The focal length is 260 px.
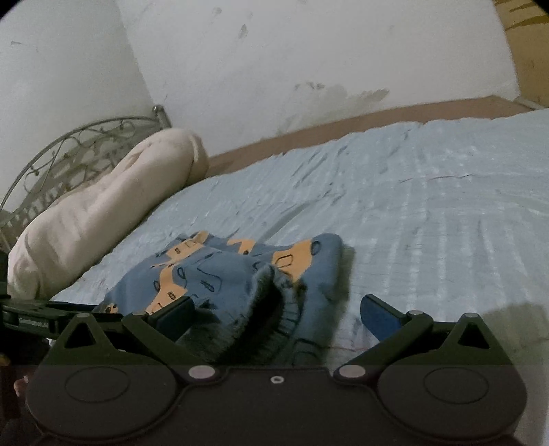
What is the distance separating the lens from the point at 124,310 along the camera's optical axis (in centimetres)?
19.0

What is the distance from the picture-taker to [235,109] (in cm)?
144.6

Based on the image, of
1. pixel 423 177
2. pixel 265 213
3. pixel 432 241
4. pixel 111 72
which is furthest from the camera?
pixel 111 72

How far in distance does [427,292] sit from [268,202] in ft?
0.915

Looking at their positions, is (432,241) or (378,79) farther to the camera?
(378,79)

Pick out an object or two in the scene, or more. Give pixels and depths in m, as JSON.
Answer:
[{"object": "metal headboard", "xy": [69, 147], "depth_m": 1.105}, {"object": "rolled cream duvet", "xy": [102, 213], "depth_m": 0.561}, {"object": "pants", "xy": [213, 270], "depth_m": 0.182}]

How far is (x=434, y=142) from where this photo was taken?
0.311 meters

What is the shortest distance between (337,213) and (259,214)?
0.123m

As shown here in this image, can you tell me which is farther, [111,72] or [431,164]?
[111,72]

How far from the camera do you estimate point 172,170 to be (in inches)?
32.54

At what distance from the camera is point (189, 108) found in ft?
5.152

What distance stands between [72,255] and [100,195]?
20.2 centimetres

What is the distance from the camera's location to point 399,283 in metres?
0.151

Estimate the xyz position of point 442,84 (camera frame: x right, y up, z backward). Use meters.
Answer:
(0.777, 0.706, -0.860)

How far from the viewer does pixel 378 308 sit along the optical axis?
4.29 inches

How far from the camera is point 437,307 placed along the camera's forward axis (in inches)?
4.78

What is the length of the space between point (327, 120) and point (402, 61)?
0.528 metres

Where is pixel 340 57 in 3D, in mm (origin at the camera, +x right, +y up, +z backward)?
(310, 879, -1017)
